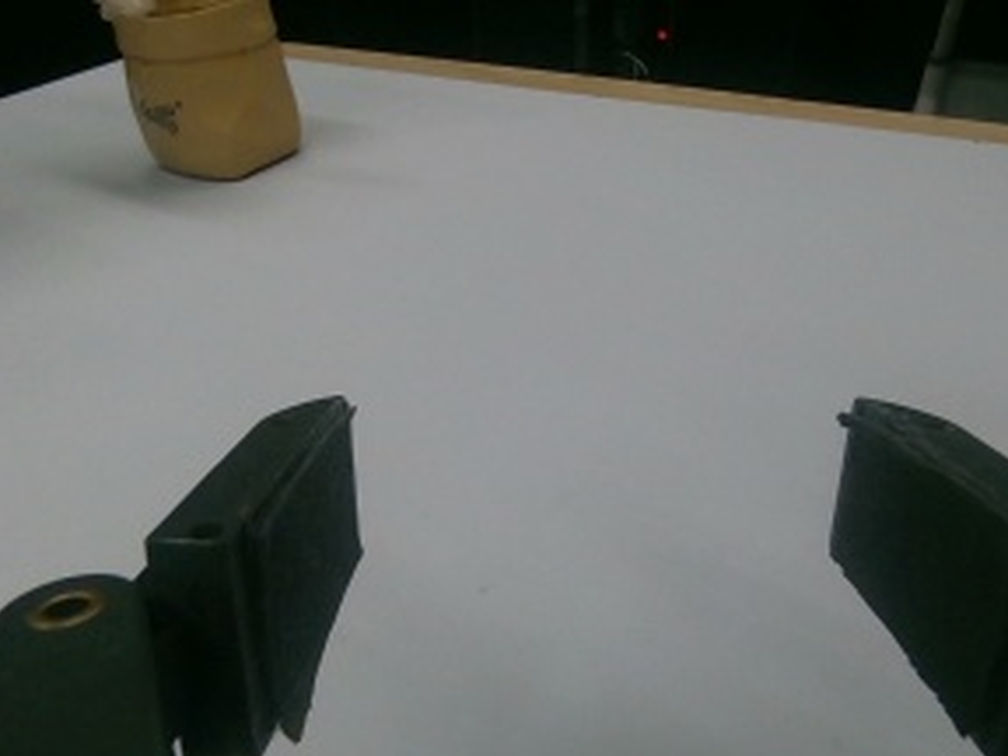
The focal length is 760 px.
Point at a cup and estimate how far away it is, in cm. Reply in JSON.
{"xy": [208, 85], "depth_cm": 35.4}
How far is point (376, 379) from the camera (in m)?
0.24
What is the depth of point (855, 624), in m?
0.16
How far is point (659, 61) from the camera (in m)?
1.83
